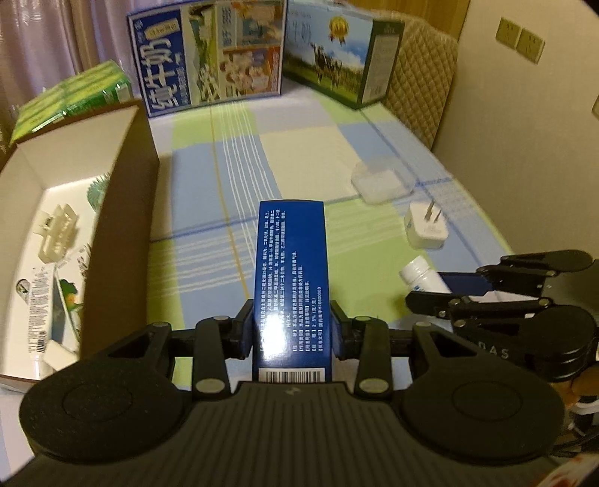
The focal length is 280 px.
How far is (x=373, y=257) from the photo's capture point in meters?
0.317

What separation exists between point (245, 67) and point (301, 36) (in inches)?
6.14

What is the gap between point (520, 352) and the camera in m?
0.088

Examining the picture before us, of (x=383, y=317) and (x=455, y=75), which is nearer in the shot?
(x=383, y=317)

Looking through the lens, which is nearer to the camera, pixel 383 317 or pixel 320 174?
pixel 383 317

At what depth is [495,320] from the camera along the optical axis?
118 millimetres

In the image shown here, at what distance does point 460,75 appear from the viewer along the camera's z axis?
724mm

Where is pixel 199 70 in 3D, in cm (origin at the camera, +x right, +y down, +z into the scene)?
(-17.2, -30.5, 42.3)

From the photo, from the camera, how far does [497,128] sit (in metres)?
0.676

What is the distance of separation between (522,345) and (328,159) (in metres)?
0.374

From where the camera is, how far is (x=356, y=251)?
32.1 centimetres

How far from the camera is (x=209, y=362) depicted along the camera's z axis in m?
0.070

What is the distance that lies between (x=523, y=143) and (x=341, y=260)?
778mm

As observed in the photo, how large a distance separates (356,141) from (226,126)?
0.753 feet

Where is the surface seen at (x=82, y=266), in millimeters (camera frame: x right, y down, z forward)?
(-231, 32, 239)

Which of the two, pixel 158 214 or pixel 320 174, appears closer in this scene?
pixel 158 214

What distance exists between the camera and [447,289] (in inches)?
7.40

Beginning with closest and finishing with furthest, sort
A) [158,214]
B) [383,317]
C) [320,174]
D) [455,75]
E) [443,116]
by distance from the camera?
[383,317], [158,214], [320,174], [455,75], [443,116]

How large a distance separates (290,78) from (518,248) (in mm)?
883

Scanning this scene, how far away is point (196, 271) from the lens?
0.949 ft

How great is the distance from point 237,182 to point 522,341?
1.178 ft

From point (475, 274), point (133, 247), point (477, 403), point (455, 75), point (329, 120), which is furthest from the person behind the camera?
point (455, 75)

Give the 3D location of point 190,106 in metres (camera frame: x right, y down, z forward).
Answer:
(-0.202, -0.255, 0.478)
